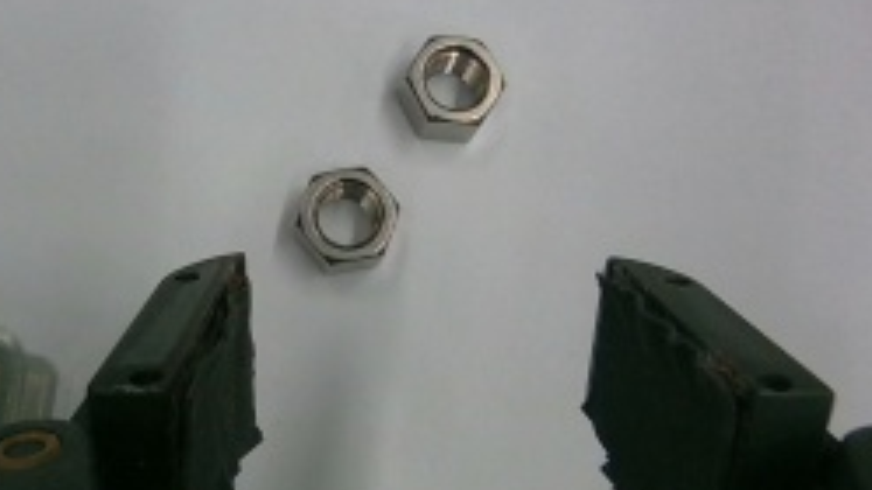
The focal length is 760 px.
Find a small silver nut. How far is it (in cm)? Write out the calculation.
Position in the image: (453, 64)
Endpoints: (426, 138), (474, 41)
Apparent size = √((474 − 426)² + (138 − 41)²) = 108 px
Physical size ≈ 2.5 cm
Distance from the camera = focal length × physical size / apparent size = 760 × 2.5 / 108 = 17.6 cm
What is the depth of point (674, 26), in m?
0.190
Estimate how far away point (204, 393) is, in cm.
8.3
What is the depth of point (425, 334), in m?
0.172
